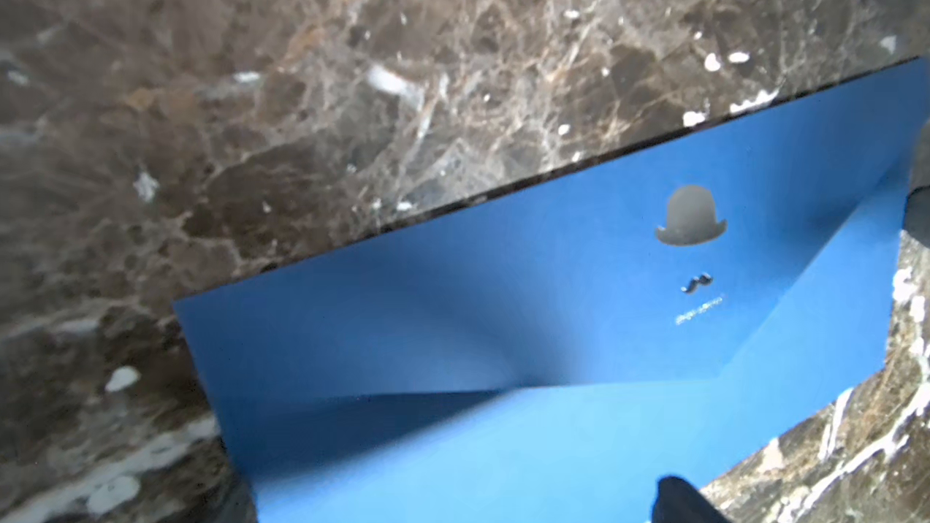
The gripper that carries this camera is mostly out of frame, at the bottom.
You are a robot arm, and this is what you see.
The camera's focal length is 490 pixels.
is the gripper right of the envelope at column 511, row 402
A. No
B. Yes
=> A. No
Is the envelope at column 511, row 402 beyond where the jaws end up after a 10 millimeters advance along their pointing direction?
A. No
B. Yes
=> B. Yes
